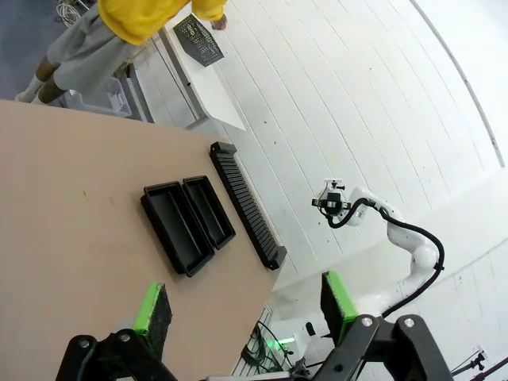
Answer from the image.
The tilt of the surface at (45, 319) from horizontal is 0 degrees.
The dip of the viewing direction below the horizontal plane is 15 degrees.
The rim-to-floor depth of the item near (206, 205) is 3 centimeters.
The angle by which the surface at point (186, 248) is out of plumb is 89 degrees.
